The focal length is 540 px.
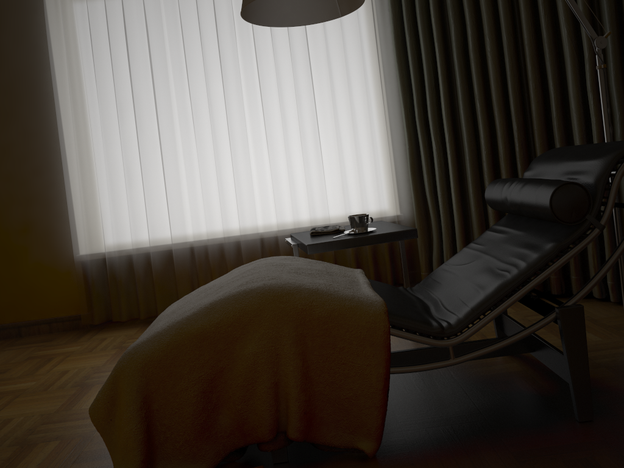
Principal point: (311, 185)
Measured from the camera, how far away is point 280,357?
1.53m

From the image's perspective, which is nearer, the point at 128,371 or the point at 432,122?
the point at 128,371

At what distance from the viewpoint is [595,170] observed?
5.35ft

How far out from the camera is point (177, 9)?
132 inches

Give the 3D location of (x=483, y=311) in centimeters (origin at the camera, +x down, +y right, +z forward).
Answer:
(37, 51, 159)

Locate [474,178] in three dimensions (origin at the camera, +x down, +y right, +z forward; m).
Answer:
(-0.04, 0.90, 2.99)

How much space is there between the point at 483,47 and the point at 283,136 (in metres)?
1.28

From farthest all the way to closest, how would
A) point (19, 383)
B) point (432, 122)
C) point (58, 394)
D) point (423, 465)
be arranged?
1. point (432, 122)
2. point (19, 383)
3. point (58, 394)
4. point (423, 465)

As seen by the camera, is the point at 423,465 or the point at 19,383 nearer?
the point at 423,465

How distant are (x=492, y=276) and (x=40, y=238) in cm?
289

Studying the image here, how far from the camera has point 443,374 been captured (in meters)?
2.04

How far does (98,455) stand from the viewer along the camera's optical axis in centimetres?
173

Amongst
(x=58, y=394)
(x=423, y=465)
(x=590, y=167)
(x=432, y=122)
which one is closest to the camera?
(x=423, y=465)

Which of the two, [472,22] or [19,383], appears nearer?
[19,383]

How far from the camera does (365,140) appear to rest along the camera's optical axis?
11.2 feet

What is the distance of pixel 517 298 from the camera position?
5.19 feet

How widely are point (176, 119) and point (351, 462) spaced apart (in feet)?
7.97

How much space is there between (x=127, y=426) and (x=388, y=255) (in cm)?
214

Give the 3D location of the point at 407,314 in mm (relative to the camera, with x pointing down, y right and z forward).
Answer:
(391, 289, 1630)

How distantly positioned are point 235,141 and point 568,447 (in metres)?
2.44

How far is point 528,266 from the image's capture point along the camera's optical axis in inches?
63.1

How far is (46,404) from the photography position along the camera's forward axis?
2.23m

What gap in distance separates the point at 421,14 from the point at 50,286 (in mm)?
2845
